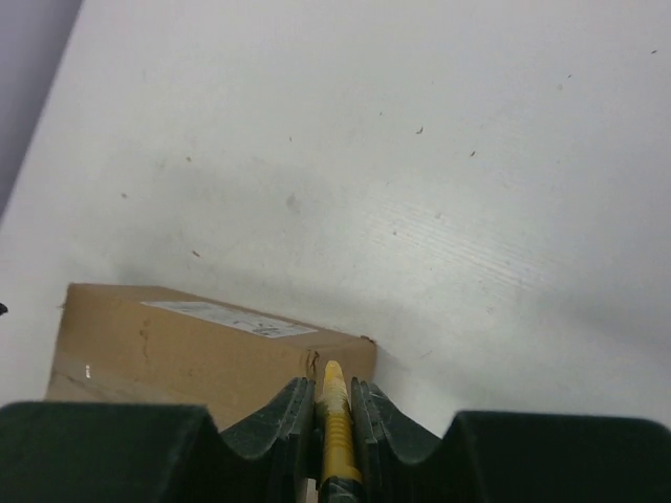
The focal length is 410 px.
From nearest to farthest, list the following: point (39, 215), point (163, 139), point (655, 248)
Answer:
point (655, 248)
point (163, 139)
point (39, 215)

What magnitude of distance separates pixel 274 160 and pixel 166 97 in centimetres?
17.9

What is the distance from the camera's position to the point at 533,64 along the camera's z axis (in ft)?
1.007

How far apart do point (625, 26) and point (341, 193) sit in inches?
9.32

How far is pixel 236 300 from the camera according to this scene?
1.318ft

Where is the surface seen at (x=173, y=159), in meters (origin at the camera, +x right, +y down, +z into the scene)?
(-0.178, -0.101, 0.458)

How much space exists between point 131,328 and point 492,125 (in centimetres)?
31.8

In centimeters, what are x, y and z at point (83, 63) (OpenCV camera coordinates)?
(-33.7, -25.2, 55.0)

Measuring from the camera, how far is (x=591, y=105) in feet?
0.944

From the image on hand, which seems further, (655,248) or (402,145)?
(402,145)

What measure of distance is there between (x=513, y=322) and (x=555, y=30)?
21.8 centimetres

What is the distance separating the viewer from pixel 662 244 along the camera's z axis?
0.862 feet

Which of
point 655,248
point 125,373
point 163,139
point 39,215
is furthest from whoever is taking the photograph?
point 39,215

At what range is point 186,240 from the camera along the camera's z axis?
43.8 centimetres

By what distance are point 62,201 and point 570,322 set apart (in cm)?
59.2

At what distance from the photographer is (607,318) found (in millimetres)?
271

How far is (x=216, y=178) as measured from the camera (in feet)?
1.406

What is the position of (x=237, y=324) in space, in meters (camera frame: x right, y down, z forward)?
(-0.069, 0.053, 0.295)

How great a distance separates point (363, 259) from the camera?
350 mm

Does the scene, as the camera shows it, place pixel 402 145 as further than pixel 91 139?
No

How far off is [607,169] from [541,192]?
0.043 m

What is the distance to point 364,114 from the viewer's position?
1.191 feet

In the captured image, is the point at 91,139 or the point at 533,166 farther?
the point at 91,139
